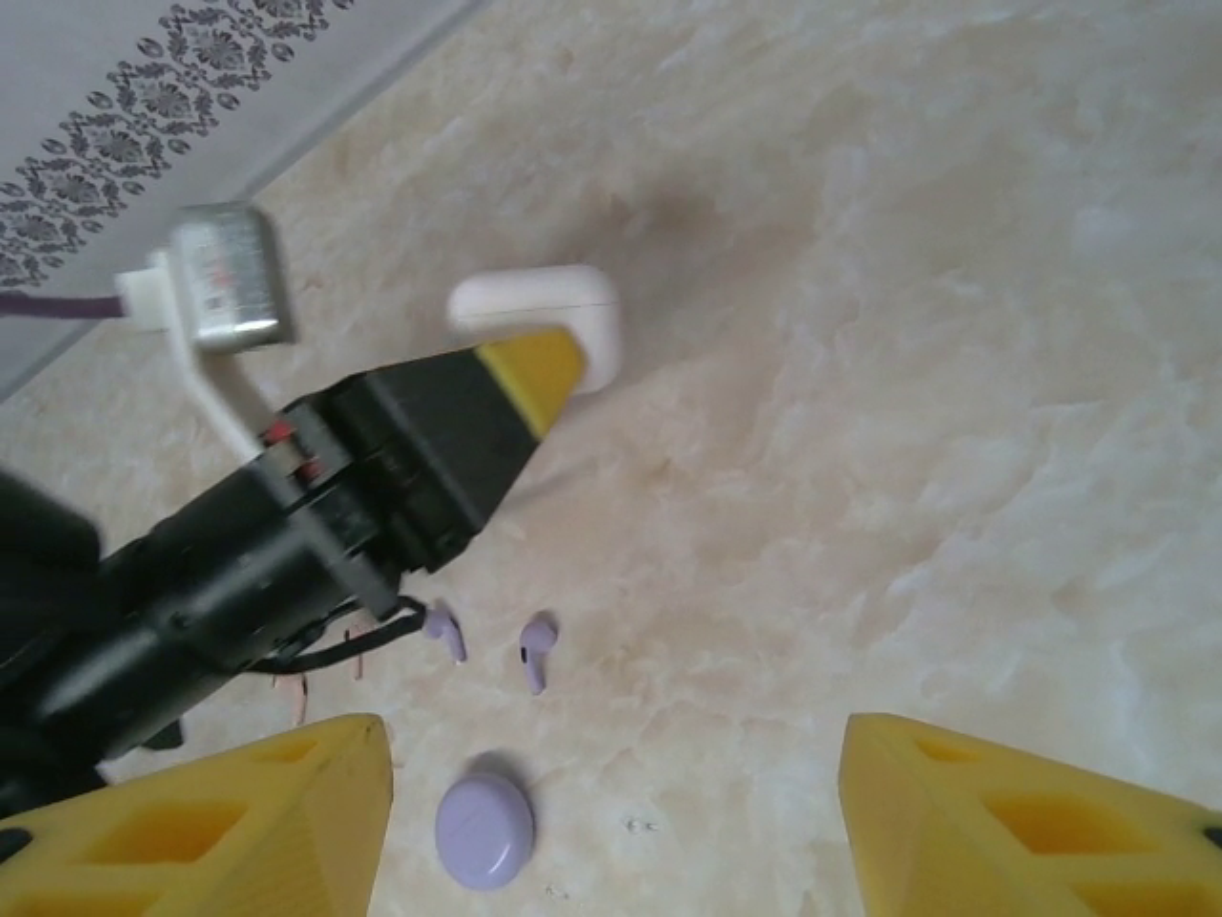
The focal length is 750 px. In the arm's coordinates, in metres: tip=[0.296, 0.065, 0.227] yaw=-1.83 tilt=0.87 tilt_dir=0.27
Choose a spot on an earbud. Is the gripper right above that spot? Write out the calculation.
Earbud: pixel (537, 640)
Spot straight below the gripper: (920, 699)
Gap right in the picture ≈ -0.165 m
Gap up in the picture ≈ 0.026 m
Picture right, in the arm's axes = (cos(yaw), sin(yaw)) = (cos(-1.83), sin(-1.83)) = (-0.256, -0.967)
Picture up, in the arm's axes = (-sin(yaw), cos(yaw)) = (0.967, -0.256)
Move = gap right × picture right + gap up × picture up = -0.165 × (-0.256, -0.967) + 0.026 × (0.967, -0.256) = (0.067, 0.153) m
Target = tip + move = (0.296, 0.065) + (0.067, 0.153) = (0.363, 0.218) m
Distance to move = √(0.067² + 0.153²) = 0.167 m
Lined up (within 0.02 m)? 0.167 ≥ 0.02, so no
